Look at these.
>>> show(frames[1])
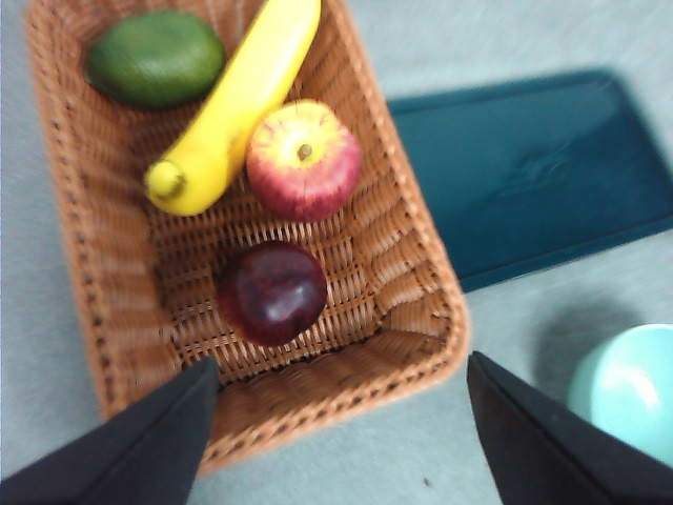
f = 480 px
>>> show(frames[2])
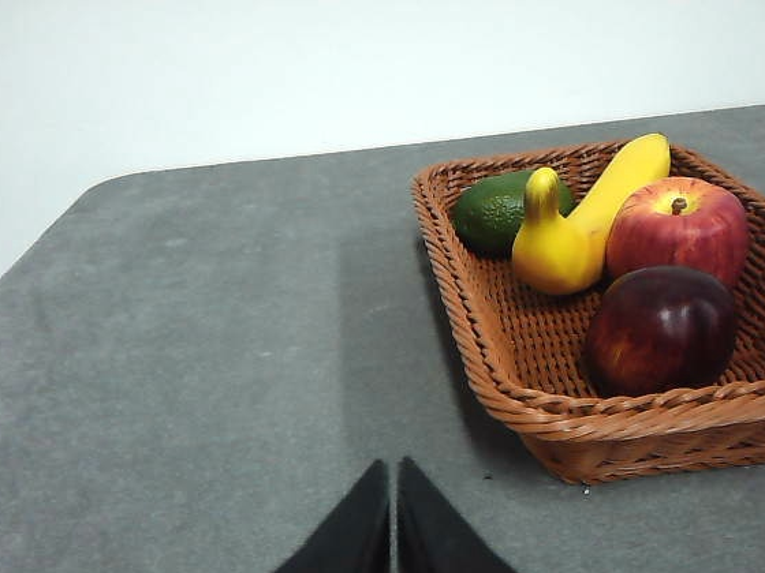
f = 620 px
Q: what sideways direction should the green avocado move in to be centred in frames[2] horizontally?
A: left
